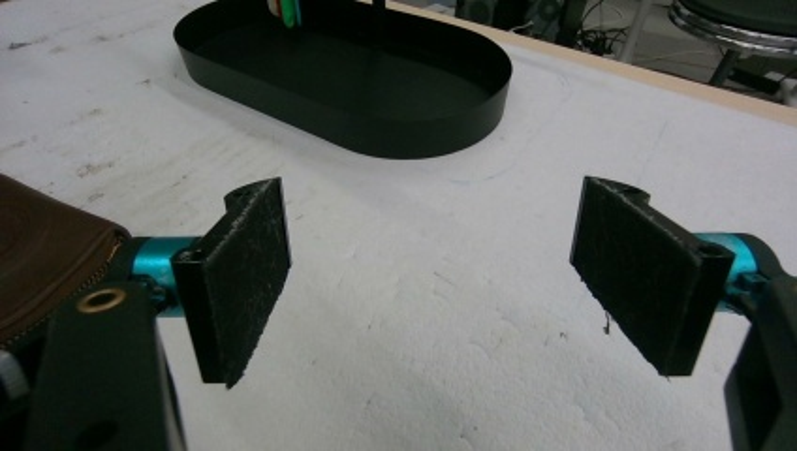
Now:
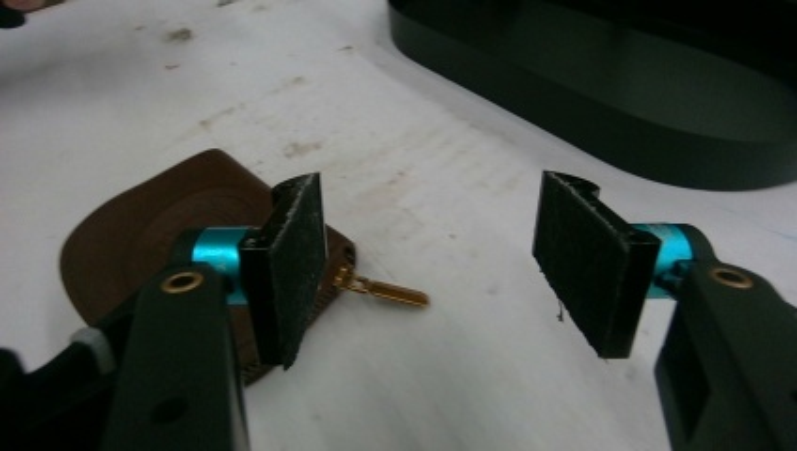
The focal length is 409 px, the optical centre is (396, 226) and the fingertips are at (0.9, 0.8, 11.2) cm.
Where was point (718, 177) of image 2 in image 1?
[427, 148]
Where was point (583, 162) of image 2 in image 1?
[331, 151]
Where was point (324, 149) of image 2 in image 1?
[116, 166]
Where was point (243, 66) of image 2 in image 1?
[36, 103]
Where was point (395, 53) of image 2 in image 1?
[190, 83]
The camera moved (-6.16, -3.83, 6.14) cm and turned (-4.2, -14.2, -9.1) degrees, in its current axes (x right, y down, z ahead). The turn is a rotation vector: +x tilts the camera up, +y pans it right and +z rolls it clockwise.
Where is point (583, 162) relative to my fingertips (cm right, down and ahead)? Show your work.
Match in image 1: (331, 151)
Lens distortion: small
Without the rotation = (331, 151) rotated by (4.2, 14.2, 9.1) degrees = (448, 119)
Parallax in x = 448 - 583 = -135 px
Pixels from centre = 448 - 396 = 52 px
Depth = (focal length * move right - pixels from centre * move ahead) / parallax = (409 * (-6.16) - 52 * 6.14) / (-135) = (-2519.44 - 319.28) / (-135) = -2838.72 / (-135) = 21.0 cm
Right of the camera = (x - centre x) * depth / focal length = (583 - 396) * 21.0 / 409 = 9.6 cm
Down from the camera = (y - centre y) * depth / focal length = (162 - 226) * 21.0 / 409 = -3.3 cm
From the fingertips = (right, down, depth) - fingertips = (9.6, -3.3, 21.0) - (0.9, 0.8, 11.2) = (8.7, -4.1, 9.8) cm
Would the fingertips close on that exact spot? no
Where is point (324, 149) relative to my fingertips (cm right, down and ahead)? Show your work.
Match in image 1: (116, 166)
Lens distortion: small
Without the rotation = (116, 166) rotated by (4.2, 14.2, 9.1) degrees = (255, 112)
Parallax in x = 255 - 324 = -69 px
Pixels from centre = 255 - 396 = -141 px
Depth = (focal length * move right - pixels from centre * move ahead) / parallax = (409 * (-6.16) - (-141) * 6.14) / (-69) = (-2519.44 - (-865.74)) / (-69) = -1653.7 / (-69) = 24.0 cm
Right of the camera = (x - centre x) * depth / focal length = (324 - 396) * 24.0 / 409 = -4.2 cm
Down from the camera = (y - centre y) * depth / focal length = (149 - 226) * 24.0 / 409 = -4.5 cm
From the fingertips = (right, down, depth) - fingertips = (-4.2, -4.5, 24.0) - (0.9, 0.8, 11.2) = (-5.1, -5.3, 12.8) cm
Would the fingertips close on that exact spot? no
